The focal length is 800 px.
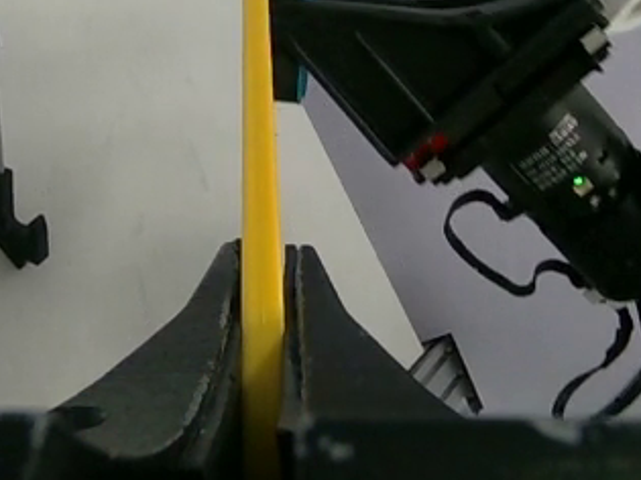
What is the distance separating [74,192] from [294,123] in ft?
1.094

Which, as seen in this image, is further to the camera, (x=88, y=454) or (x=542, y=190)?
(x=542, y=190)

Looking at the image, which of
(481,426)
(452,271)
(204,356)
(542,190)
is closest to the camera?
(481,426)

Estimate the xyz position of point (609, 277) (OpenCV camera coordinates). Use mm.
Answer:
(130, 17, 363)

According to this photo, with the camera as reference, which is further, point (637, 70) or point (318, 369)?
point (637, 70)

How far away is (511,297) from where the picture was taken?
34.95 inches

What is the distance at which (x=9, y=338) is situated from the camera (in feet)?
1.584

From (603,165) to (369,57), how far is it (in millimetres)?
109

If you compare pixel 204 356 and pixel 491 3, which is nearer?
pixel 204 356

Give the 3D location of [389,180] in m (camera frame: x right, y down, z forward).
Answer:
(0.079, -0.069, 0.917)

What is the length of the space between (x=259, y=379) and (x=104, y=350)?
0.468 m

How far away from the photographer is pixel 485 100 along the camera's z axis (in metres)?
0.314

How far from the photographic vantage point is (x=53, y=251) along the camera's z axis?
533mm

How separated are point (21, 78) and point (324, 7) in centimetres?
33.1

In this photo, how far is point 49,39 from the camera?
0.601m

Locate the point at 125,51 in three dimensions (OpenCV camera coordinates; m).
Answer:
(-0.166, -0.160, 0.669)

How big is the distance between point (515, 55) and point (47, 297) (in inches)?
13.58

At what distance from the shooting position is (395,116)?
328mm

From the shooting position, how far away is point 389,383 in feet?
0.279

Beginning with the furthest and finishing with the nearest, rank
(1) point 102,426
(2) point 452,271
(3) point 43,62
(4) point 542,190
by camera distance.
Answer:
1. (2) point 452,271
2. (3) point 43,62
3. (4) point 542,190
4. (1) point 102,426

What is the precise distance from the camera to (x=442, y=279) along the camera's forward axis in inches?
36.17

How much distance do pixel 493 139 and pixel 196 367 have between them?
252 millimetres

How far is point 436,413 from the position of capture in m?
0.076
